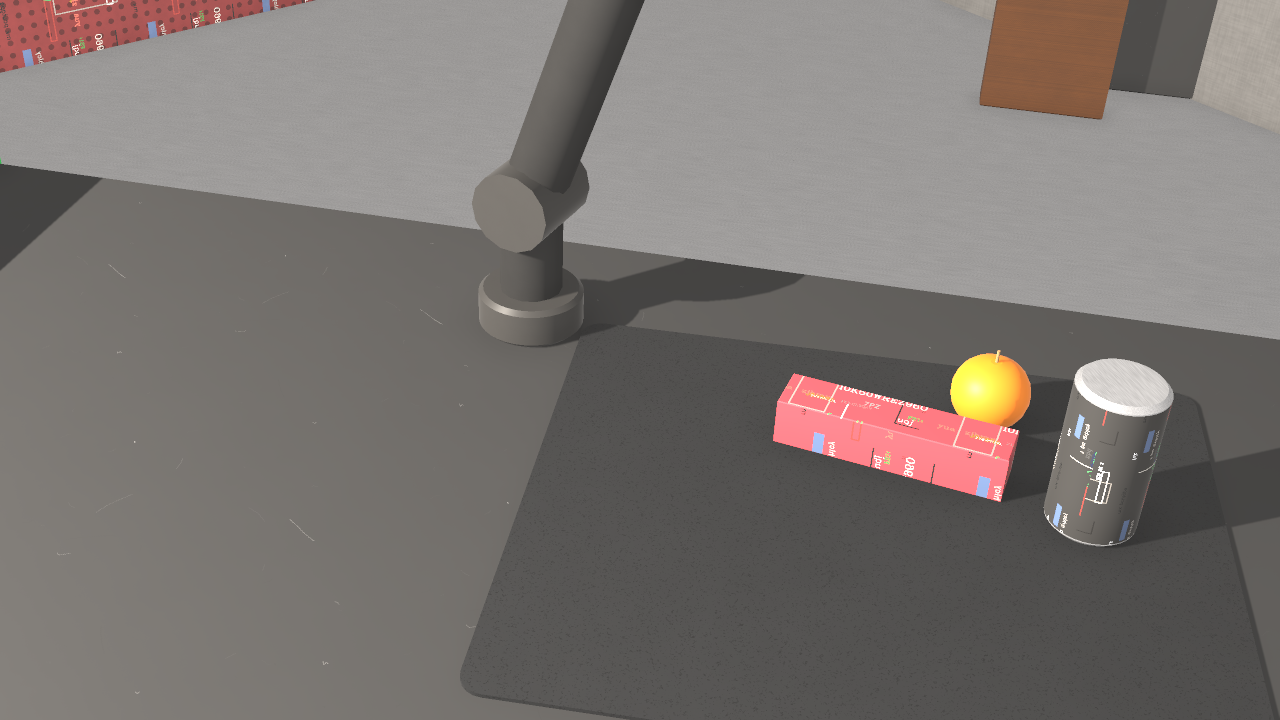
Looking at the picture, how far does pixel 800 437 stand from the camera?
3.819ft

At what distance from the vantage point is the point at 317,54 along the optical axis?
12.417 ft

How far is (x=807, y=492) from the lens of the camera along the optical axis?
1126 millimetres

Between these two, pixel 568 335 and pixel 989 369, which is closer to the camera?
pixel 989 369

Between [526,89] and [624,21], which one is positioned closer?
[624,21]

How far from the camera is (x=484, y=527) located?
3.552 ft

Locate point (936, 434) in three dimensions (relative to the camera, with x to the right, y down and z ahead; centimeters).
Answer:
(21.8, 5.5, 112.7)

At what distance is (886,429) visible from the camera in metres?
1.13

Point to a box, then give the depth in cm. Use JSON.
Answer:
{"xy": [896, 436], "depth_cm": 113.0}

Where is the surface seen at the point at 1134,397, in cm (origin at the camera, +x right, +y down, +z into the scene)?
(33.3, 2.5, 102.9)

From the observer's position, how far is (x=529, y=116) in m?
1.18

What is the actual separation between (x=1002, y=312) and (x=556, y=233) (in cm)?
40.8

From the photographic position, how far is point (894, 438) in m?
1.13

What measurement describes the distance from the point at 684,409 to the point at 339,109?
2508 mm

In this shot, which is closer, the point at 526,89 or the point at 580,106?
the point at 580,106

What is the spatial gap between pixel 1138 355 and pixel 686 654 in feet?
1.79

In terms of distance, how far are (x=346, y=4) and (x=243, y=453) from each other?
313.6 centimetres

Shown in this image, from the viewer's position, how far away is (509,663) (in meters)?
0.97
